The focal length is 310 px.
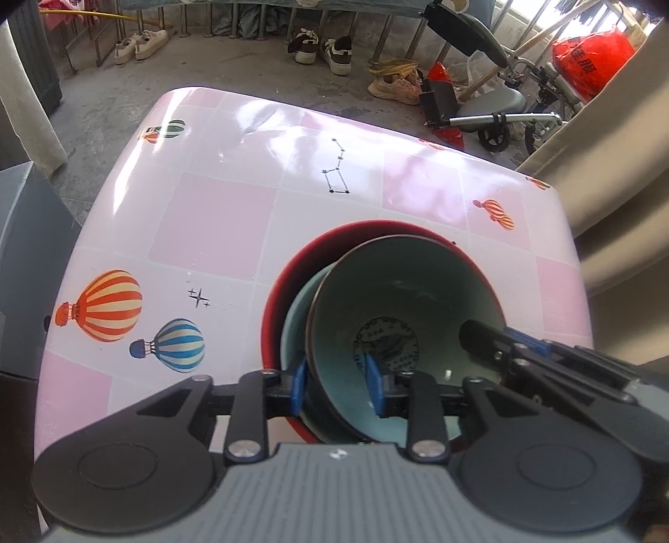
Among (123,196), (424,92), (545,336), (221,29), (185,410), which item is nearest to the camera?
(185,410)

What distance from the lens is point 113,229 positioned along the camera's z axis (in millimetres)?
231

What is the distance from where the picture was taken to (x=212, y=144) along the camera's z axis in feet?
0.94

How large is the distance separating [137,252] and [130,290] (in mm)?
35

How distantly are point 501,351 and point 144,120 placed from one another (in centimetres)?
41.3

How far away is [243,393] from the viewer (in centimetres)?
8.6

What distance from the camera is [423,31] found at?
106.8 cm

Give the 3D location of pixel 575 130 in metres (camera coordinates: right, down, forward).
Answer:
(0.454, -0.291, 0.407)

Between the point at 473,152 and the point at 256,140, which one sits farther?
the point at 473,152

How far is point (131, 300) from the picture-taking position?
21.5cm

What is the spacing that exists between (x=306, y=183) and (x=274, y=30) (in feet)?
4.83

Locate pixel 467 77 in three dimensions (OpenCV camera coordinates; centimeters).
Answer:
(59.7, -94.8, 110.9)

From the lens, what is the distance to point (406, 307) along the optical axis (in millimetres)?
177

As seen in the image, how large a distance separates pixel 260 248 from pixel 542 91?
1.29 meters

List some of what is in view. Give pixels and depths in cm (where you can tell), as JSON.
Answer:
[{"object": "beige curtain", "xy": [619, 146]}, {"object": "scooter", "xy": [494, 109], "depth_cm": 68.1}, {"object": "red plate", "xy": [335, 238], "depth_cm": 17.0}, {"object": "pink balloon-print tablecloth", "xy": [218, 217], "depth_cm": 25.9}]

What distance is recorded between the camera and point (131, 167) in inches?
10.10

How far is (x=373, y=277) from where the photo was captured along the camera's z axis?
0.530ft

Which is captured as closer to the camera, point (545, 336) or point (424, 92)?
point (545, 336)
